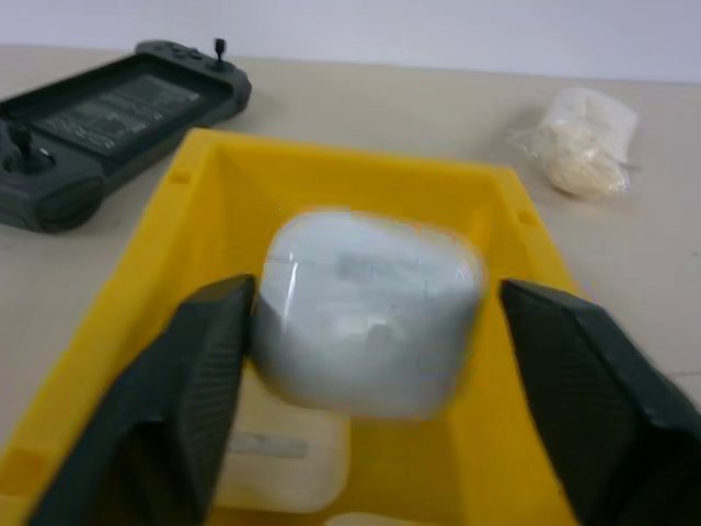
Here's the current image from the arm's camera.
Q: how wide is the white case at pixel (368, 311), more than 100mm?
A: No.
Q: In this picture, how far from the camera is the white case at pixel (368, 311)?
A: Around 8.8cm.
